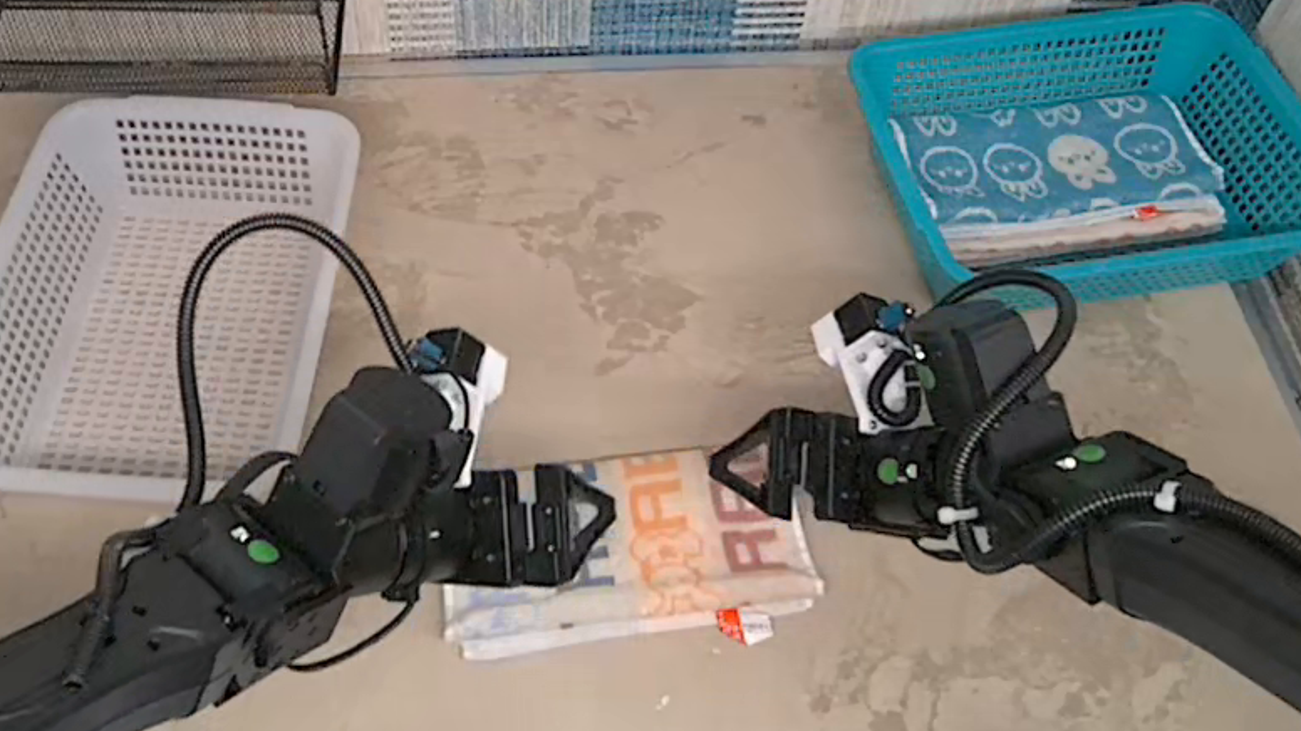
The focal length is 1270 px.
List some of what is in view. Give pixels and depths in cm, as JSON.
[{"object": "blue bunny pattern towel", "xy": [1077, 170], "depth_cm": 109.9}, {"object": "teal plastic basket", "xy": [1286, 190], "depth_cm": 104.3}]
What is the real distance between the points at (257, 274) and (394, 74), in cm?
27.8
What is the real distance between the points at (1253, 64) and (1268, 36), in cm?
4.4
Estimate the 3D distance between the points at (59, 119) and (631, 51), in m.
0.546
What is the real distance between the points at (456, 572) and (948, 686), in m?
0.373
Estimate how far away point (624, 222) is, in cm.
111.2
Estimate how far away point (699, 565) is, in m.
0.895
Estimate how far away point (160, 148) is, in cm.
108.0
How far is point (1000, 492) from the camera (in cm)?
66.3
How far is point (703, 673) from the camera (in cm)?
86.9
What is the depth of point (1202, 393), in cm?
99.8
